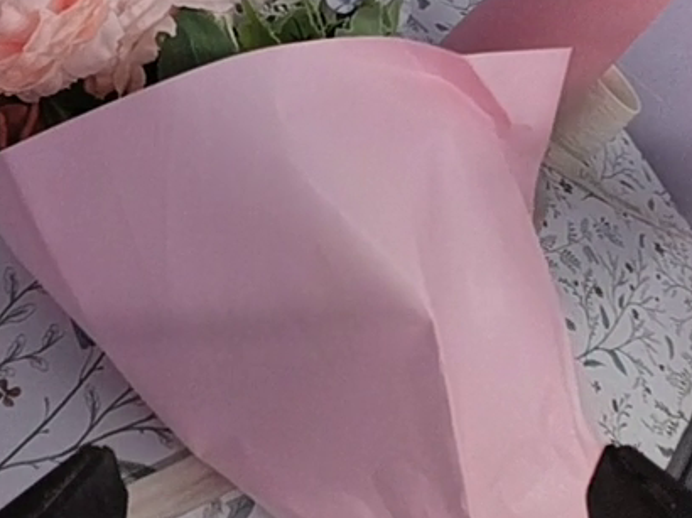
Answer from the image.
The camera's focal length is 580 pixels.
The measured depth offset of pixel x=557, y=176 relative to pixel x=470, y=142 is 33.9 cm.
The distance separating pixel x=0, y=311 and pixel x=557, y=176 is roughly 48.4 cm.
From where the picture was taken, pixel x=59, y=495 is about 7.9 cm away.
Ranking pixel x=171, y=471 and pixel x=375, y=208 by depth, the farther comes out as pixel x=171, y=471.
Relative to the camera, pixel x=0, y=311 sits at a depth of 22.0 cm.
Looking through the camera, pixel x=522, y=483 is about 20.6 cm away.
